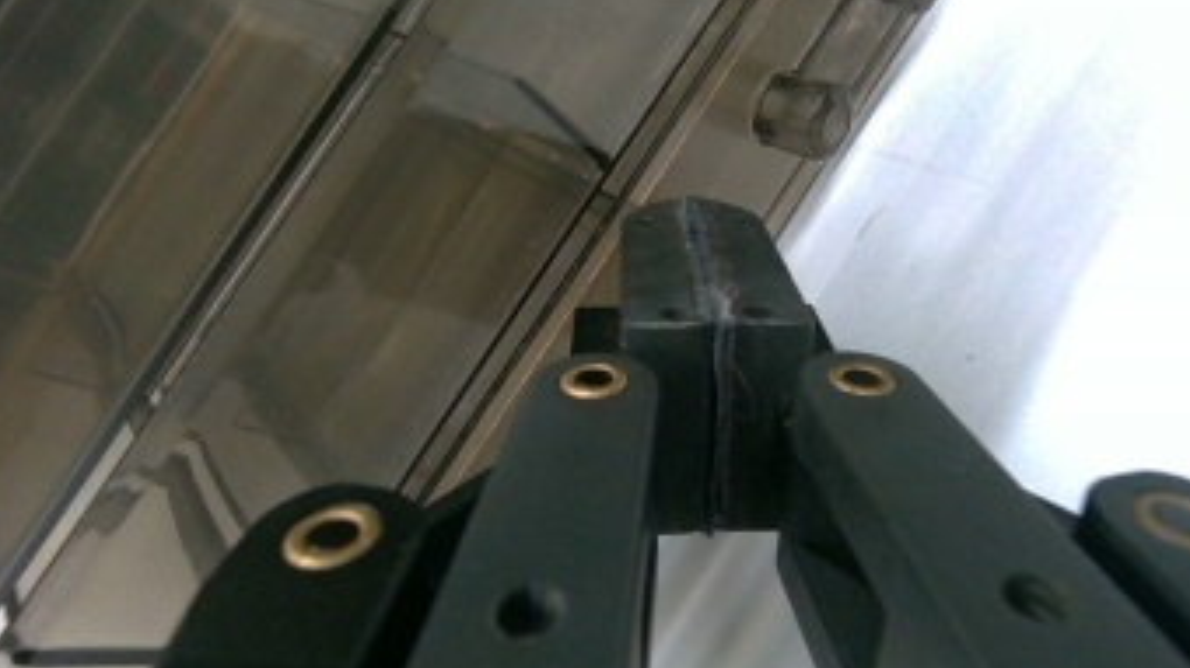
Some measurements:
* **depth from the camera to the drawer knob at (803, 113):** 104 millimetres.
